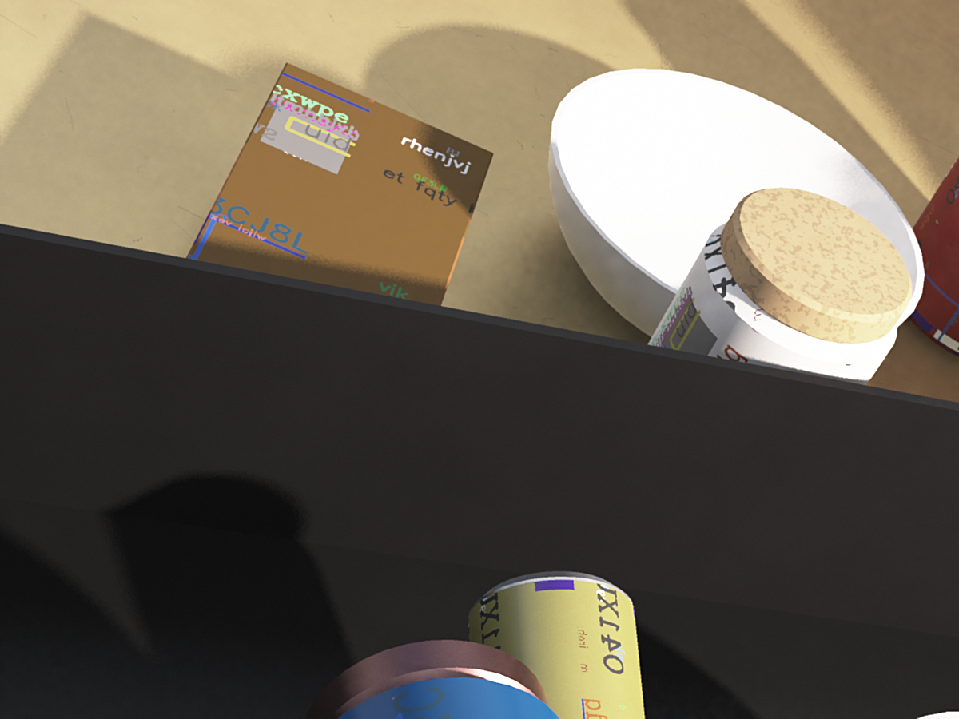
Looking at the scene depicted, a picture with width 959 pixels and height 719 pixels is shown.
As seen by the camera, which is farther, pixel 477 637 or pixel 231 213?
pixel 231 213

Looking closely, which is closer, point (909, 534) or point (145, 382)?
point (145, 382)

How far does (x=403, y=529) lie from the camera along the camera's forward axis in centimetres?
83.5

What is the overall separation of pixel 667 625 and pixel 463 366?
15.3 centimetres

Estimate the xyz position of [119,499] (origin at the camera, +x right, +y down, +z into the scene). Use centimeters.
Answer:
(-12.6, 4.9, 80.3)

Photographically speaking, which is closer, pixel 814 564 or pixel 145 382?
pixel 145 382

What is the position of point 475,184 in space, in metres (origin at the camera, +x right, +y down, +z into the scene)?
(-0.002, -0.071, 0.932)

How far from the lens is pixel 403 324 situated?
0.76m

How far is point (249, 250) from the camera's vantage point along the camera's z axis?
849 mm

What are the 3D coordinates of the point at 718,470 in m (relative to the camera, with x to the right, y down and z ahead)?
(0.087, 0.040, 0.837)

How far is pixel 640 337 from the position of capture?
3.282 ft

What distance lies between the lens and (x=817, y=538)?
2.861 feet

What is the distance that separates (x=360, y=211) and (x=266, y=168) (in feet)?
0.13

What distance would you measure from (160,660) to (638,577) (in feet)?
0.65

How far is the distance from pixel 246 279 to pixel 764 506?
0.749 feet

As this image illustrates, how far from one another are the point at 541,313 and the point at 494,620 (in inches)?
11.44

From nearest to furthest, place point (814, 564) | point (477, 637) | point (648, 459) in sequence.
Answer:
1. point (477, 637)
2. point (648, 459)
3. point (814, 564)

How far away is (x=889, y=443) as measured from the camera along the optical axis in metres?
0.84

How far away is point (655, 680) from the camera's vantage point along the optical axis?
0.85m

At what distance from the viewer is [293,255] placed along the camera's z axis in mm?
856

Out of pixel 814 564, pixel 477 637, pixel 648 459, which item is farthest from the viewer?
pixel 814 564

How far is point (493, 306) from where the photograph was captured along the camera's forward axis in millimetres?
978

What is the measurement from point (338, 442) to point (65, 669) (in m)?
0.12
